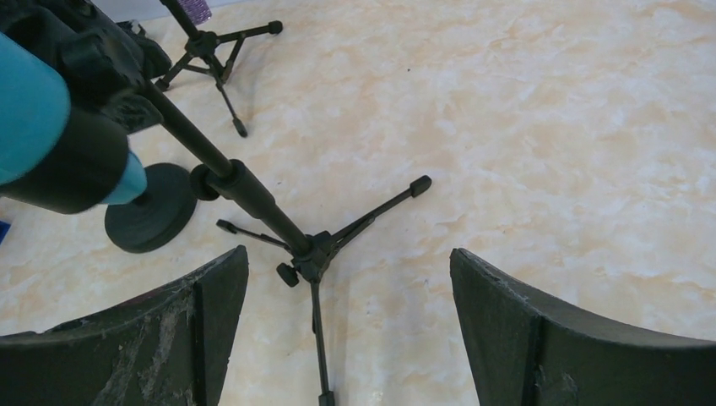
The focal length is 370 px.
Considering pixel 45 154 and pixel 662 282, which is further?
pixel 662 282

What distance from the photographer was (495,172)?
13.09 inches

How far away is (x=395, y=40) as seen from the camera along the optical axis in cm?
45.3

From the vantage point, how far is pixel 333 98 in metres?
0.429

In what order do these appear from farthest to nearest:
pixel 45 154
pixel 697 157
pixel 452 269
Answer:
pixel 697 157, pixel 452 269, pixel 45 154

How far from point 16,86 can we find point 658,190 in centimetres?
37.9

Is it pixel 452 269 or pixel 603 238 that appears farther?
pixel 603 238

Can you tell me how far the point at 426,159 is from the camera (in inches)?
14.08

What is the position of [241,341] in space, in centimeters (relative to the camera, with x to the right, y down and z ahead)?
(-10.1, 11.7, 31.5)

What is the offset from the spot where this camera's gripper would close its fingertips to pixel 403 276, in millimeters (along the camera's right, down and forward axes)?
(42, 39, 159)

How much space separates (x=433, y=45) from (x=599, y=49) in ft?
0.566

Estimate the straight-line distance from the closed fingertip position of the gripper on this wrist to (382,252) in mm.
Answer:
176

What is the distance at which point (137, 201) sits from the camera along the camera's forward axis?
39.5cm

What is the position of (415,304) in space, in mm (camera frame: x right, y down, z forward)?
(46, 79, 294)

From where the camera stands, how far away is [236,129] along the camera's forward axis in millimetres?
445

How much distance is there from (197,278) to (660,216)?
332mm

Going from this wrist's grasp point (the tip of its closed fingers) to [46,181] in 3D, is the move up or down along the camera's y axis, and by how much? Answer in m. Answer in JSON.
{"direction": "up", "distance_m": 0.026}

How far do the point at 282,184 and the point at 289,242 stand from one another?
4.98 inches

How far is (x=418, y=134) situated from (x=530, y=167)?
11.2 centimetres

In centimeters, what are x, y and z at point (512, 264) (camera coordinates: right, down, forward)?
(12.3, 4.7, 29.1)

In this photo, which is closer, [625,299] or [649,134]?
[625,299]

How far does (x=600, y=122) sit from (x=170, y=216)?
433 mm

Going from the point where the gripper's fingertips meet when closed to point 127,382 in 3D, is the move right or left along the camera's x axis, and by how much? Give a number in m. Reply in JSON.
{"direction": "left", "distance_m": 0.041}

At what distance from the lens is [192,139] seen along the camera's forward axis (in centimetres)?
17.1

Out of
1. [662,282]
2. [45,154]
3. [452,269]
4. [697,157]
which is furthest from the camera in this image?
[697,157]

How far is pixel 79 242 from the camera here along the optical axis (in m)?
0.420

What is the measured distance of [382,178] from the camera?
0.359m
